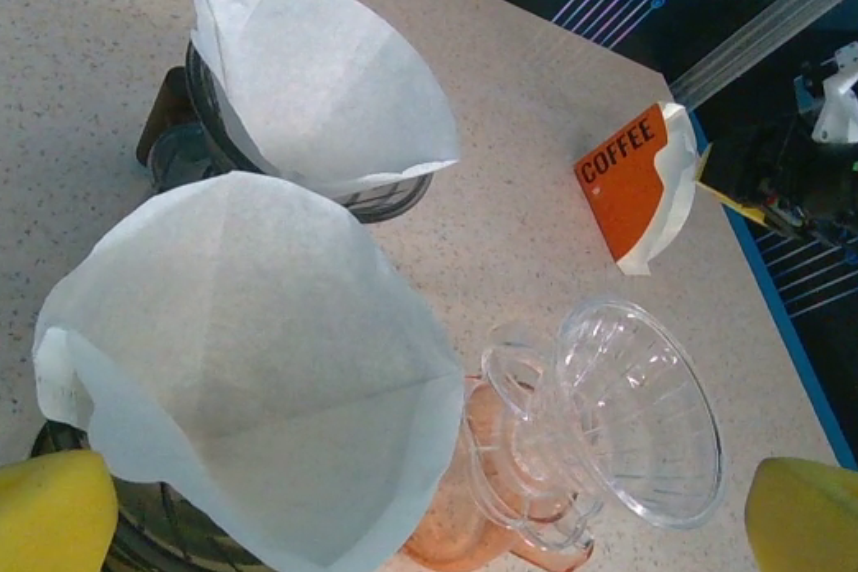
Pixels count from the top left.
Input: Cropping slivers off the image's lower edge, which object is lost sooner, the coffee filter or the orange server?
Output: the orange server
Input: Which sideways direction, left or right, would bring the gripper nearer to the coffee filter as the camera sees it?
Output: left
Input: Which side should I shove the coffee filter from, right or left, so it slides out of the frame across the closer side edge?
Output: right
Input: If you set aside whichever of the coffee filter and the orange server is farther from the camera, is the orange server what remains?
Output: no
